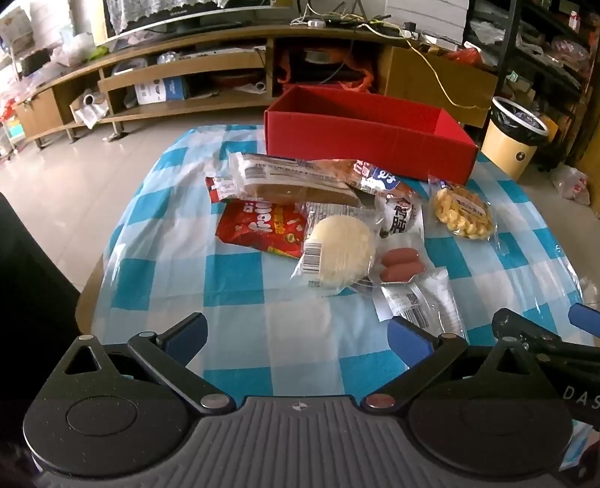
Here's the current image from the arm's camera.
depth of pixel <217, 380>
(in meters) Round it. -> 0.20m.
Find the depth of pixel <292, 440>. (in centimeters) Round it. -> 5cm.
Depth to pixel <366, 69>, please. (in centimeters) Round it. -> 84cm.
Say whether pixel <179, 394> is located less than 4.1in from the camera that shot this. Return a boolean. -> True
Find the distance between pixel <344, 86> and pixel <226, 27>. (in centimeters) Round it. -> 52cm.
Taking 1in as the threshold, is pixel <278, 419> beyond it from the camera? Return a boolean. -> True
